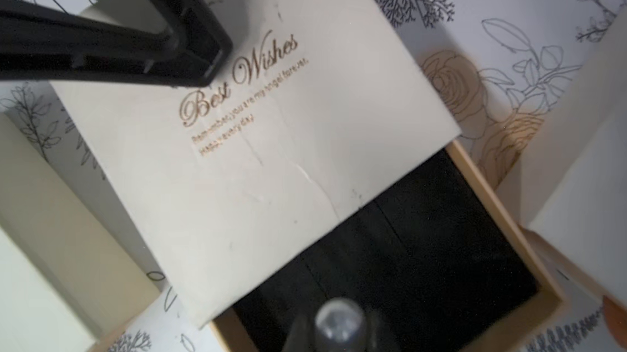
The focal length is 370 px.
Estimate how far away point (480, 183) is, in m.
0.111
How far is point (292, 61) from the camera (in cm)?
11.1
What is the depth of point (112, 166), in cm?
10.9
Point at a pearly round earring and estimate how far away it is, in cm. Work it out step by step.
Location: (339, 332)
Endpoints: (315, 338), (365, 338)
Apparent size = 365 - 315 = 50 px
Physical size ≈ 1.2 cm
Distance = focal length × physical size / apparent size = 370 × 1.2 / 50 = 8.9 cm
